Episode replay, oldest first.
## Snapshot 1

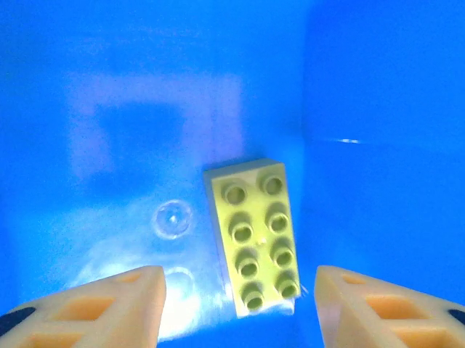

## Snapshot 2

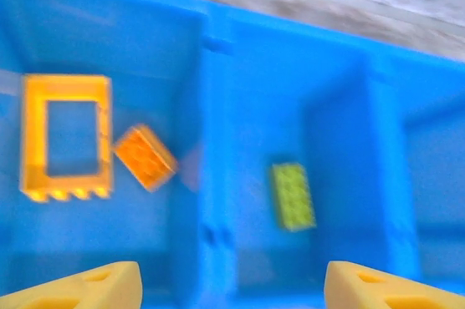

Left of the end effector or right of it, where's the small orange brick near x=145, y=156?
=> left
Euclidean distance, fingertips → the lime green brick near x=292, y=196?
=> 25.1 cm
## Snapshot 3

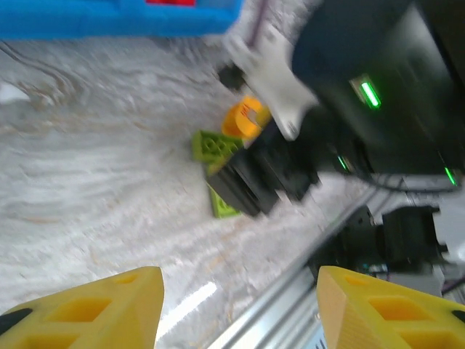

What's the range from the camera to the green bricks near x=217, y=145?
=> 33.7 cm
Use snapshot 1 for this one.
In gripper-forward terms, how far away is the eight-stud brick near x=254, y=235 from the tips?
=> 2.7 cm
